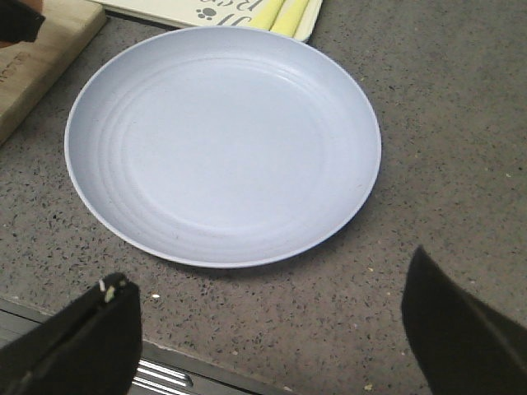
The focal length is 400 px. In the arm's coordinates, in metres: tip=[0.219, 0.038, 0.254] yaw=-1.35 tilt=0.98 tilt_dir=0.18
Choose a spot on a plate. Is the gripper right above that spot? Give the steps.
Plate: pixel (222, 144)
Where the gripper would land: (255, 390)
Error right in the picture ≈ -0.027 m
Error up in the picture ≈ 0.174 m
Picture right, in the arm's axes = (cos(yaw), sin(yaw)) = (cos(-1.35), sin(-1.35)) = (0.219, -0.976)
Picture up, in the arm's axes = (-sin(yaw), cos(yaw)) = (0.976, 0.219)
Move = error right × picture right + error up × picture up = -0.027 × (0.219, -0.976) + 0.174 × (0.976, 0.219) = (0.164, 0.064) m
Goal = tip + move = (0.219, 0.038) + (0.164, 0.064) = (0.383, 0.102) m
Length of the move = √(0.164² + 0.064²) = 0.176 m
Lined up (within 0.02 m)? 0.176 ≥ 0.02, so no
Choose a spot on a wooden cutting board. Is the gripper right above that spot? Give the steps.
Wooden cutting board: pixel (31, 66)
Where the gripper would land: (255, 390)
Error right in the picture ≈ -0.186 m
Error up in the picture ≈ 0.239 m
Picture right, in the arm's axes = (cos(yaw), sin(yaw)) = (cos(-1.35), sin(-1.35)) = (0.219, -0.976)
Picture up, in the arm's axes = (-sin(yaw), cos(yaw)) = (0.976, 0.219)
Move = error right × picture right + error up × picture up = -0.186 × (0.219, -0.976) + 0.239 × (0.976, 0.219) = (0.193, 0.234) m
Goal = tip + move = (0.219, 0.038) + (0.193, 0.234) = (0.412, 0.272) m
Length of the move = √(0.193² + 0.234²) = 0.303 m
Lined up (within 0.02 m)? 0.303 ≥ 0.02, so no
